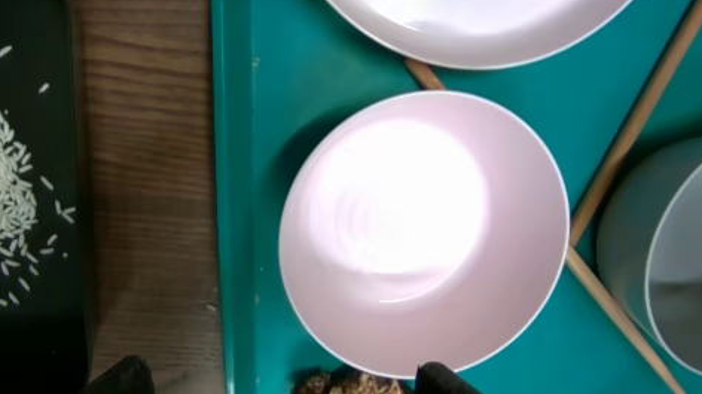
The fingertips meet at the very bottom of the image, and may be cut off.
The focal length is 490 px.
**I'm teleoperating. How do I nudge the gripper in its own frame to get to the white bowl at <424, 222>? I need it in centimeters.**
right 6.6 cm, down 3.2 cm, forward 13.1 cm

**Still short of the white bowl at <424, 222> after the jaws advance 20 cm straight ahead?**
no

